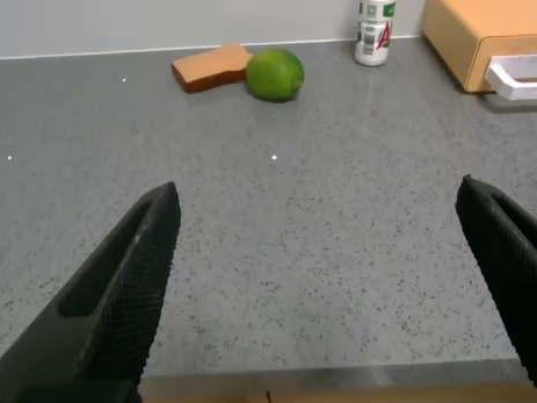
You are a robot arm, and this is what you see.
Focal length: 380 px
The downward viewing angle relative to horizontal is 44 degrees.
